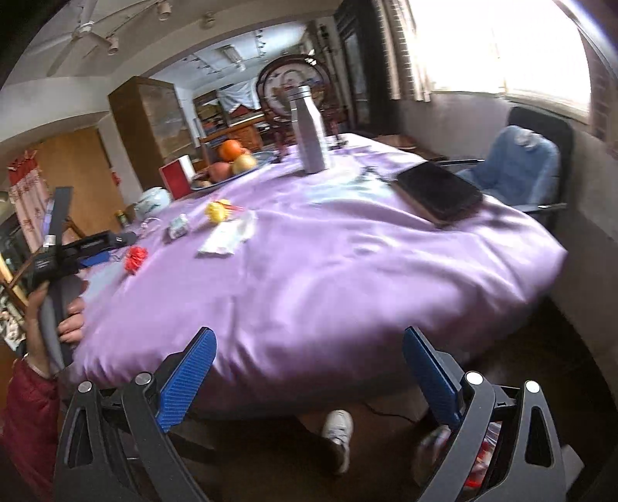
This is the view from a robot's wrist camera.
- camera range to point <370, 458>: 59.3 cm.
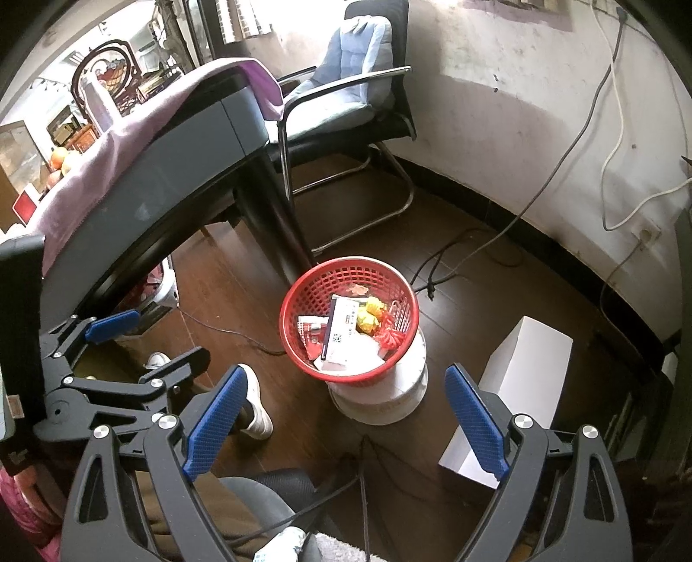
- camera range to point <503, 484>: 4.7 cm.
